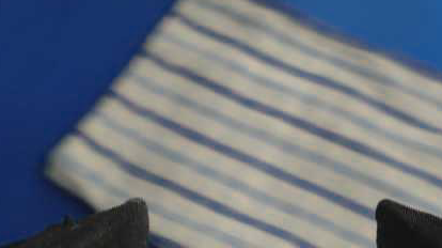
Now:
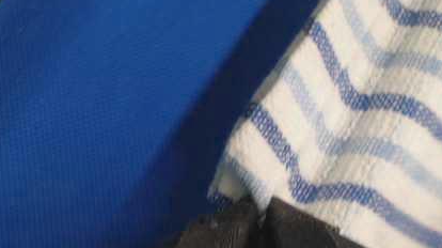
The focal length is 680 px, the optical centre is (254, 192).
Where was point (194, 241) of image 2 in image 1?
on the gripper
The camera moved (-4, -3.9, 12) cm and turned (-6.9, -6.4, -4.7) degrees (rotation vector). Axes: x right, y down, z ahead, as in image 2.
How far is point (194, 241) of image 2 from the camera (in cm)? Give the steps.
Match in image 1: it moves with the camera, so can't triangulate
Estimated depth: about 12.4 cm
